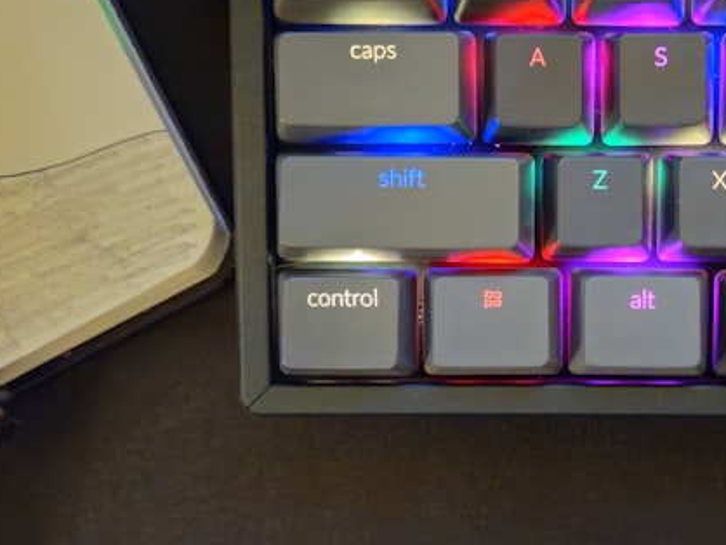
The z-distance from the camera to the shift key at column 405, row 207 is 22.0 centimetres.
The spot at column 308, row 99 lies at roughly 21.8 centimetres from the camera.
The segment joining the shift key at column 405, row 207 and the spot at column 145, row 335 has a length of 6.1 centimetres.
The depth at the spot at column 377, row 268 is 22.3 centimetres.
The spot at column 125, row 346 sits 25.1 centimetres from the camera.
The distance separating the spot at column 125, row 346 and the spot at column 308, row 99 is roughly 6.2 centimetres.
The estimated depth of the spot at column 145, row 335 from the camera is 25.1 centimetres.
